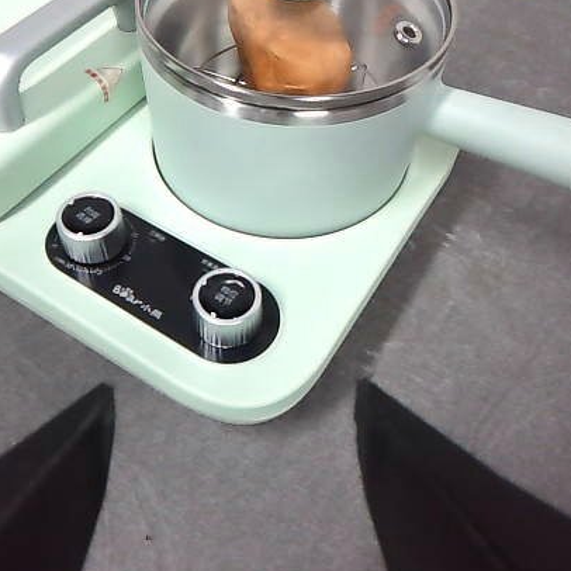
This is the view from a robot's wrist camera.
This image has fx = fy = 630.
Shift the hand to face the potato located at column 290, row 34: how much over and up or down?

2.9 centimeters right and 5.8 centimeters up

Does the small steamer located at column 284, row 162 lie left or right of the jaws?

right

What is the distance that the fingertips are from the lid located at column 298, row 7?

24.2 centimeters

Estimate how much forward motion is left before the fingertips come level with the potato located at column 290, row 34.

23.2 centimeters

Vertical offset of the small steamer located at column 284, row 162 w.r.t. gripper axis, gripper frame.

0.4 centimeters up

